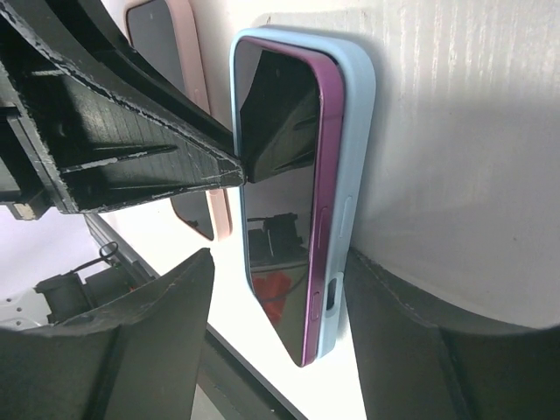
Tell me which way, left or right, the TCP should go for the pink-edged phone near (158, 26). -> left
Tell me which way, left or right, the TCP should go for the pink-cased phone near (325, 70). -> right
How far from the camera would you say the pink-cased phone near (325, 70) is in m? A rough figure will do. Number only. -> 0.10
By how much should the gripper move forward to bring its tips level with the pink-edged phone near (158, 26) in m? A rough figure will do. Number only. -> 0.11
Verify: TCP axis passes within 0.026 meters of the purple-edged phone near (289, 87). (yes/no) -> No.
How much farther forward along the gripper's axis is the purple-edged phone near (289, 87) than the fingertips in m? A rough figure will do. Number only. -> 0.03
